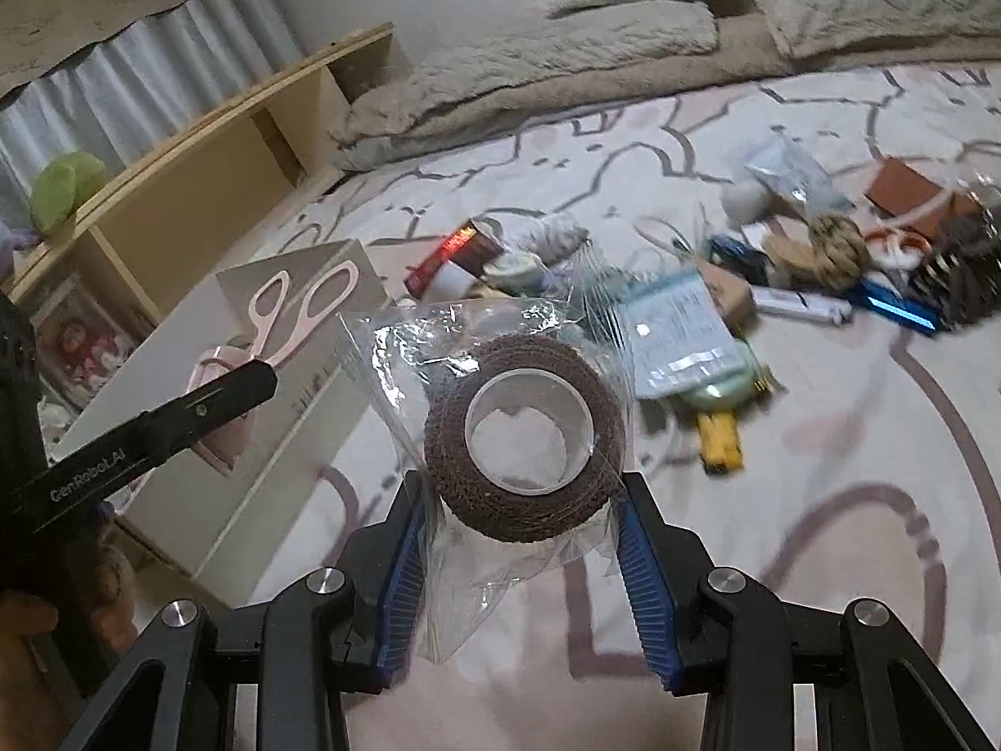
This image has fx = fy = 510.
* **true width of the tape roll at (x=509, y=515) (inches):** 1.7
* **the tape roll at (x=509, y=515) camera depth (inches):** 4.0
